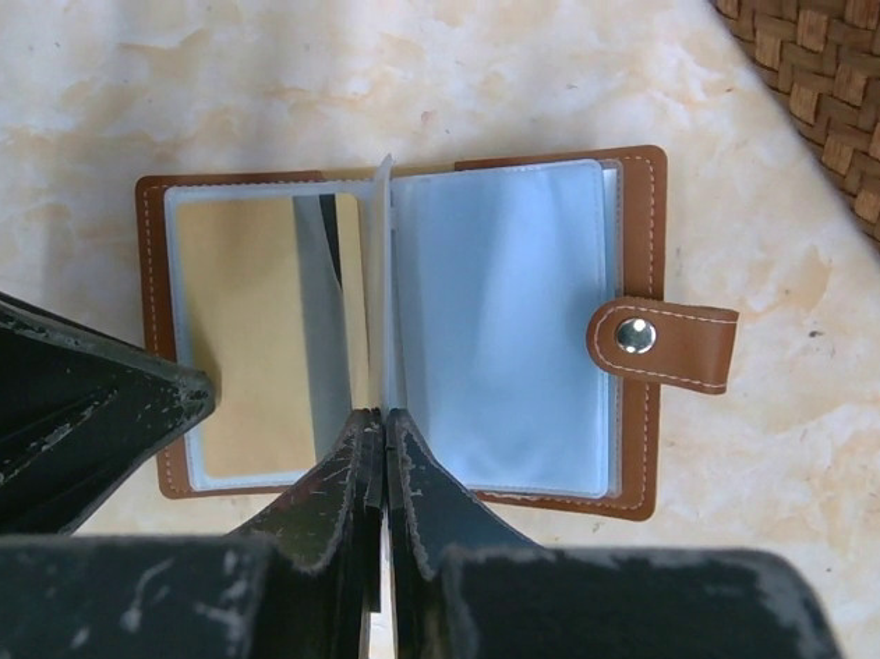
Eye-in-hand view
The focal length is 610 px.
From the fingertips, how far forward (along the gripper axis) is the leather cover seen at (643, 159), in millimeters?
~60 millimeters
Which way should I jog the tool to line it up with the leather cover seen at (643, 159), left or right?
right
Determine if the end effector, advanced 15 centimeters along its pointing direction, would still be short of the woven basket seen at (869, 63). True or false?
false
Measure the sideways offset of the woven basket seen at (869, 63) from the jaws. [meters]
right by 0.120 meters
